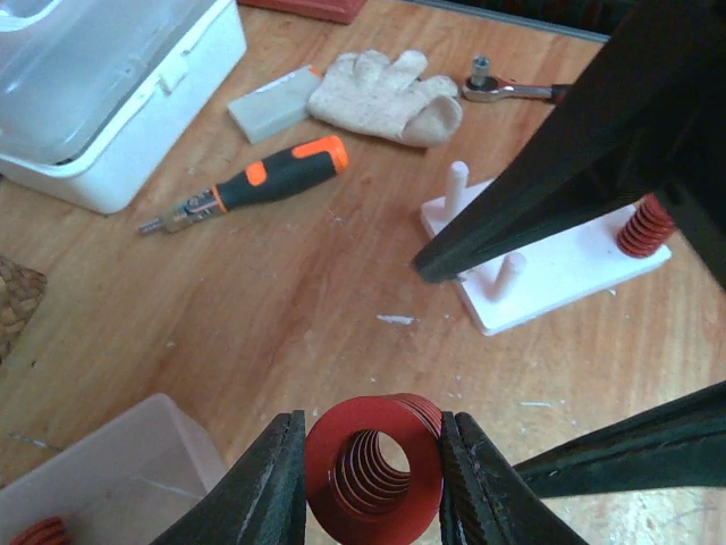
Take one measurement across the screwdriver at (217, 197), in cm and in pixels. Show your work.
True span ≈ 18.7 cm
Edges: (141, 226), (345, 151)
Apparent span = √((345 - 141)² + (226 - 151)²) = 217 px
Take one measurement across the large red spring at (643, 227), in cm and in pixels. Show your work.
True span ≈ 2.7 cm
Edges: (632, 217), (661, 243)
Apparent span = √((661 - 632)² + (243 - 217)²) = 39 px
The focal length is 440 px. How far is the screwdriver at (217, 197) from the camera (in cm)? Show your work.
Distance from the camera = focal length × true span / apparent span = 440 × 18.7 / 217 = 37.9 cm
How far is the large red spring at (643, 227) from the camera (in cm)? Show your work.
Distance from the camera = focal length × true span / apparent span = 440 × 2.7 / 39 = 30.5 cm
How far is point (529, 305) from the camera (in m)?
0.32
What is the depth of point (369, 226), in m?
0.38
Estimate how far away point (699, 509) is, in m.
0.27
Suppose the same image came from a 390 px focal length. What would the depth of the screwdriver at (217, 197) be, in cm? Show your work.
Distance from the camera = focal length × true span / apparent span = 390 × 18.7 / 217 = 33.6 cm
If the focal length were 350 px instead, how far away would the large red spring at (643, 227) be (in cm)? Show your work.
Distance from the camera = focal length × true span / apparent span = 350 × 2.7 / 39 = 24.2 cm
